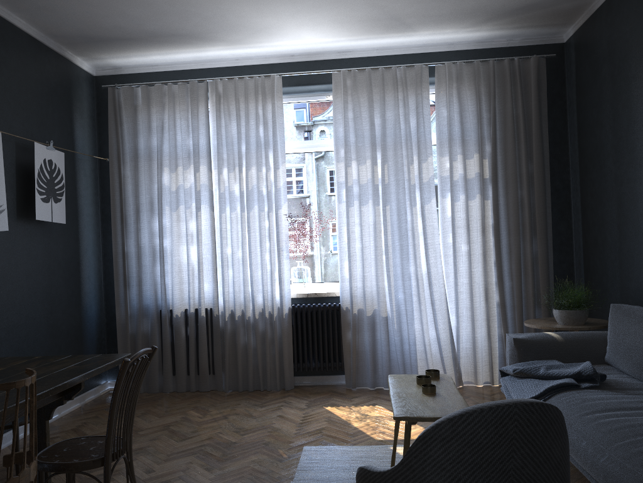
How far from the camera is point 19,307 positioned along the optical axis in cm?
396

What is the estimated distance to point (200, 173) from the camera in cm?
501

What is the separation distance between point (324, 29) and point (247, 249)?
194 centimetres

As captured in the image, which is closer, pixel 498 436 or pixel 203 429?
pixel 498 436

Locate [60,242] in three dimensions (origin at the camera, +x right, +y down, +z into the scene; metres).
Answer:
(-2.13, -0.06, 4.54)

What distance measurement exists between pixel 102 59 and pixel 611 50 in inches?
164

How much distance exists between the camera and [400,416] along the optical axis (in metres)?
2.19

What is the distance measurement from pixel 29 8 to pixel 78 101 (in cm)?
108

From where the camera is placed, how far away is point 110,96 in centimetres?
503

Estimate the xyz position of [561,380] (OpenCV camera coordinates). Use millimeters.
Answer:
(1310, 710, 3037)

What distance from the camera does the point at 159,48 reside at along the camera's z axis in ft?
15.6

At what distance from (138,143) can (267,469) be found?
3233 mm

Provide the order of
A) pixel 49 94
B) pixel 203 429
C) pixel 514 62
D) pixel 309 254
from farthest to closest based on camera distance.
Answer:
pixel 309 254, pixel 514 62, pixel 49 94, pixel 203 429

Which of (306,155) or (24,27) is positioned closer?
(24,27)

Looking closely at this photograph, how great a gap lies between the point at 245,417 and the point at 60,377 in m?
2.01

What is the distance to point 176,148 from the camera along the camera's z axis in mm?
5013

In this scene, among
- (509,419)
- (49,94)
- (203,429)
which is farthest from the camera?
(49,94)

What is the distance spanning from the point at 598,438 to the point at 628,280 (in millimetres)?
1944

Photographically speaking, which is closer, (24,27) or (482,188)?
(24,27)

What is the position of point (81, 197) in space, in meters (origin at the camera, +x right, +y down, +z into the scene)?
(-2.11, -0.47, 4.91)

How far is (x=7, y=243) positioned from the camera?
3861 mm

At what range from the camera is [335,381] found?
5045mm

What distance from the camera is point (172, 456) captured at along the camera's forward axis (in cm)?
339
